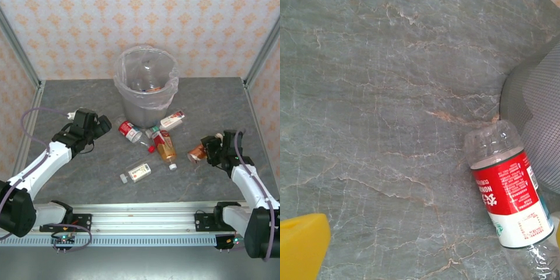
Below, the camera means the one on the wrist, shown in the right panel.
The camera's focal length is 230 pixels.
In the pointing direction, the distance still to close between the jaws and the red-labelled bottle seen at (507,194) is 4.5in.
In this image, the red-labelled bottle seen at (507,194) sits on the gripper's right.
